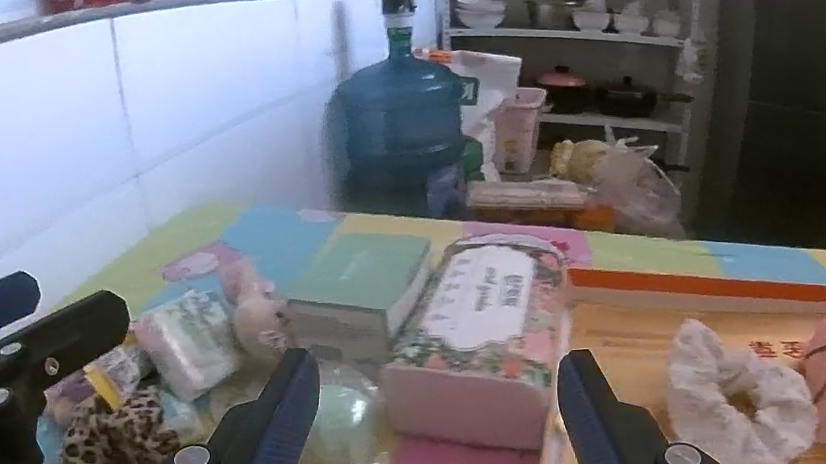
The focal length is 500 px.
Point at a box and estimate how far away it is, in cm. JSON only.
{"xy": [355, 294], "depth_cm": 28.0}
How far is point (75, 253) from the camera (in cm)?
41.8
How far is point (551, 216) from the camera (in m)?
1.032
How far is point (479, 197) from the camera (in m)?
1.065
